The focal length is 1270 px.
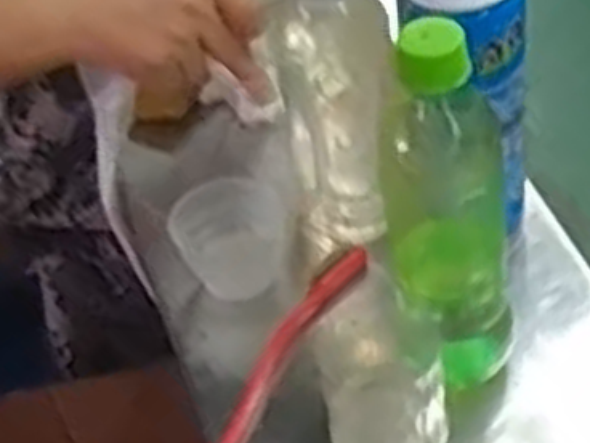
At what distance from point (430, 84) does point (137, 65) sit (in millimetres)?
300

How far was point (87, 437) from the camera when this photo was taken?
1.062 meters

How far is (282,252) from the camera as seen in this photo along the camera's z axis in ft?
2.469

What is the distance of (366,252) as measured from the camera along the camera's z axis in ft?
2.443

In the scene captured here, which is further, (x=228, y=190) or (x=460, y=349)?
(x=228, y=190)

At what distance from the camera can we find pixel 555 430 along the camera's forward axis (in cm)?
64.8

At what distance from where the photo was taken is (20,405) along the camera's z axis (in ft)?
3.389

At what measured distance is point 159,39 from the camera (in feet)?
2.623

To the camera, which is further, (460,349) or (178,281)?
(178,281)

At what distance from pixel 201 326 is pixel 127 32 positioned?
195mm

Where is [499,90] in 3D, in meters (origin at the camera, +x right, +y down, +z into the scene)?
(0.104, -0.066, 0.645)

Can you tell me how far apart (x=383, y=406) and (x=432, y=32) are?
20.9 cm

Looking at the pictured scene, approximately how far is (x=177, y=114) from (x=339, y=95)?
0.216m

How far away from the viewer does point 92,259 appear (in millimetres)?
1121

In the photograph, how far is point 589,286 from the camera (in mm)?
732

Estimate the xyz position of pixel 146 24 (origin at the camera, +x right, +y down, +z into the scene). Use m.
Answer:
(-0.091, -0.120, 0.803)

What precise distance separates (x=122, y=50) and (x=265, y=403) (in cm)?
25.4

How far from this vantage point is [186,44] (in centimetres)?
80.6

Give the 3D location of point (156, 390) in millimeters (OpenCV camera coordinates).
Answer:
(-112, 138, 1040)

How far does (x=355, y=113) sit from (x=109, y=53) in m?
0.191
